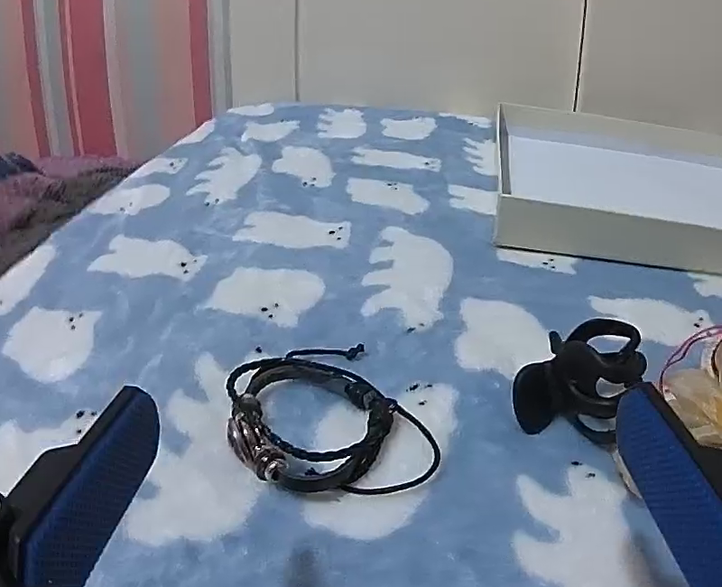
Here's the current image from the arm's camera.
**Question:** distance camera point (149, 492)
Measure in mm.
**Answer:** 180

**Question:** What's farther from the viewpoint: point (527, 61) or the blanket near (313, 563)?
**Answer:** point (527, 61)

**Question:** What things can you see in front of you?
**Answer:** A black corded bracelet, a black hair clip, a pale open box, a beige item with pink string, and blankets.

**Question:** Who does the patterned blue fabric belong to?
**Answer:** I can't tell who owns it from the photo.

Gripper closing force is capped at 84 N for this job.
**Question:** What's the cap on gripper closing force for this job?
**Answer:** 84 N.

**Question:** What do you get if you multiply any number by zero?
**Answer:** Any number multiplied by zero gives zero.

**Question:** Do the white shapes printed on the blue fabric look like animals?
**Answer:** Yes, they look like bears.

